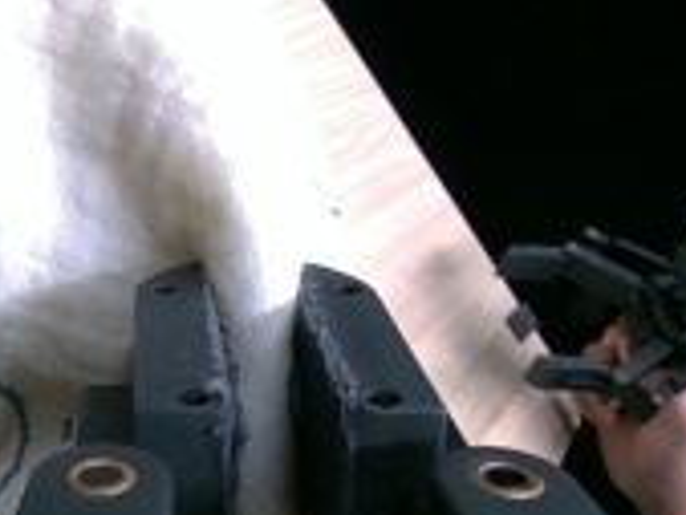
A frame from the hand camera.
Prompt: From this vantage point, how far off is the spot at pixel (x=460, y=87)? Give it in centimeters. Answer in JSON.
Response: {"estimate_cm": 117}

Prompt: How far would I have to move to get from the spot at pixel (x=505, y=66) to the spot at pixel (x=440, y=277) in a straight line? Give it in centimeters. Answer in JSON.
Response: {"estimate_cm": 59}

Prompt: Where along the depth axis is the spot at pixel (x=464, y=407), counting from the camera? Give it in centimeters. Answer in JSON.
Response: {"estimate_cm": 56}

Prompt: Estimate the real-world distance between the spot at pixel (x=444, y=119) and the spot at pixel (x=582, y=362). Give it in centimeters. Answer in JSON.
Response: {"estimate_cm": 70}

Prompt: how much further back is the spot at pixel (x=505, y=66) compared to the spot at pixel (x=582, y=362)
Give it in centimeters. Answer in JSON.
Response: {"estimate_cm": 61}

Prompt: How far away from the viewer does the spot at pixel (x=440, y=277) sit? Give it in centimeters. Answer in JSON.
Response: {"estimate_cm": 63}

